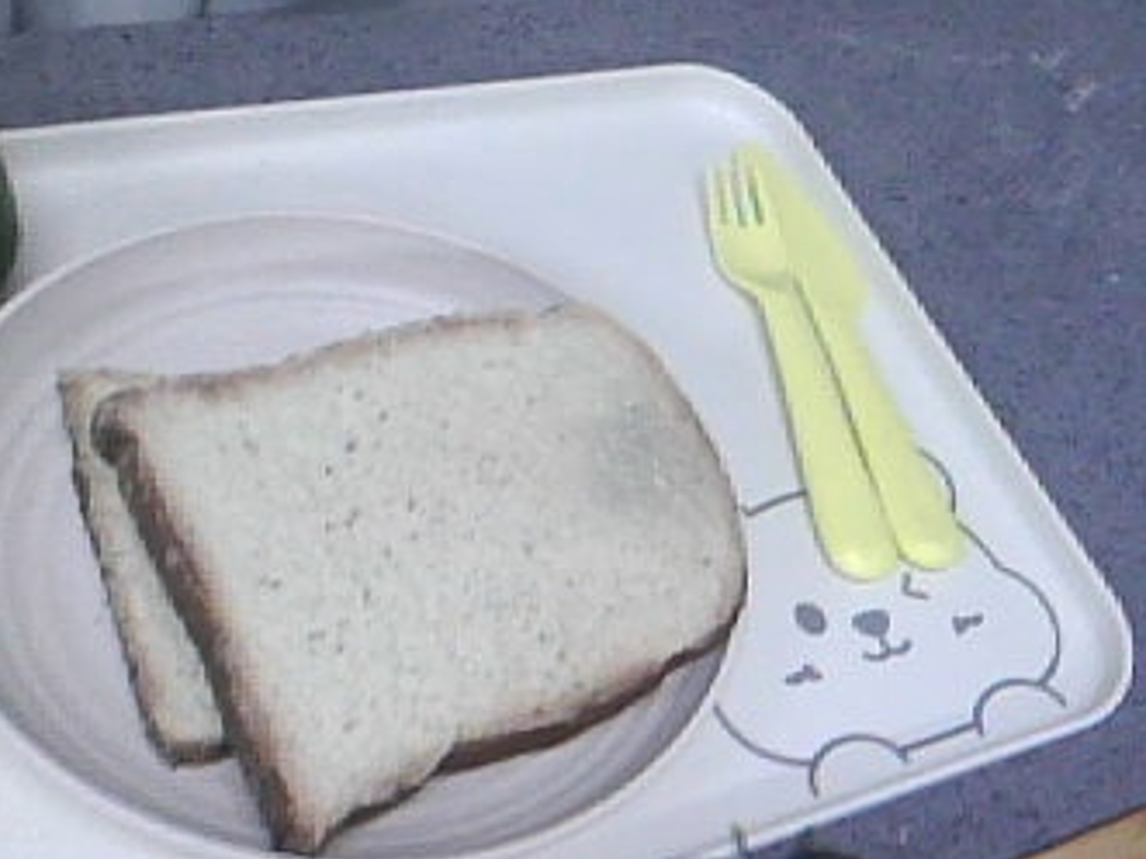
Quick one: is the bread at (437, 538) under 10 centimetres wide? no
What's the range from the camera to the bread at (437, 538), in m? 0.384
